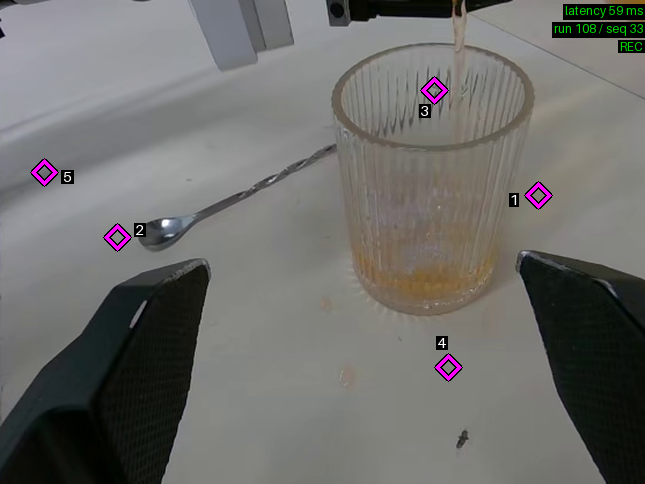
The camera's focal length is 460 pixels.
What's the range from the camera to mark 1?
0.243 meters
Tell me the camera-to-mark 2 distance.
0.261 meters
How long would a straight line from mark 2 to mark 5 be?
0.100 meters
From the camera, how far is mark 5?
0.310 meters
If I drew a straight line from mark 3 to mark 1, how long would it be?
0.096 meters
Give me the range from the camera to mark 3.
0.189 meters
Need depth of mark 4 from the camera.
0.189 meters
